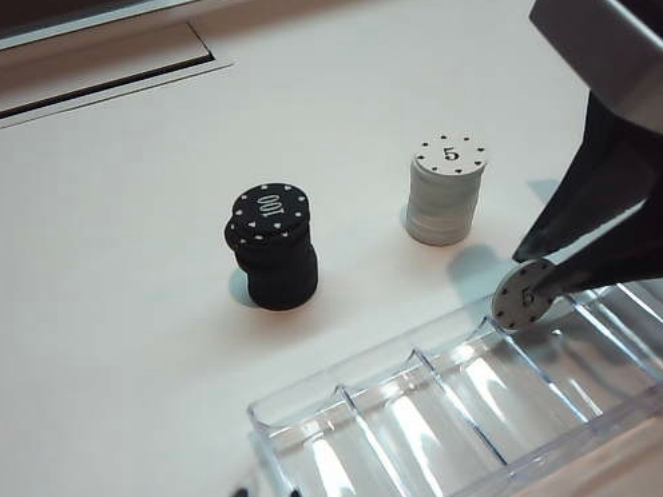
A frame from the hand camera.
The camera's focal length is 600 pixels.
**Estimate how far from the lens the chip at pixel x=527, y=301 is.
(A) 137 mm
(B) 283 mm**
(B) 283 mm

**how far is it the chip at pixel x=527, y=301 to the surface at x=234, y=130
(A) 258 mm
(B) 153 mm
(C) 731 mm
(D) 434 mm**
(A) 258 mm

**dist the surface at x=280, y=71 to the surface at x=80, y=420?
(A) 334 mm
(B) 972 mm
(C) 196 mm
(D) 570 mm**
(A) 334 mm

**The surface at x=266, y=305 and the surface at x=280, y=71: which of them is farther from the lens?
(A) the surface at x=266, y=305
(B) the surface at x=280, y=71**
(B) the surface at x=280, y=71

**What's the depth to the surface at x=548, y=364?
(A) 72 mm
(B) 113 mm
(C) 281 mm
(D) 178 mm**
(C) 281 mm

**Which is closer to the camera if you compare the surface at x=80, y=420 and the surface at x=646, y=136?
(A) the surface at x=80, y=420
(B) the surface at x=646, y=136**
(B) the surface at x=646, y=136

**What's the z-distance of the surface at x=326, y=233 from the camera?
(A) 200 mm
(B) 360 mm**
(B) 360 mm

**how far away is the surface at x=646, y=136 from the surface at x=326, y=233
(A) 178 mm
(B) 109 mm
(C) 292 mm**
(A) 178 mm

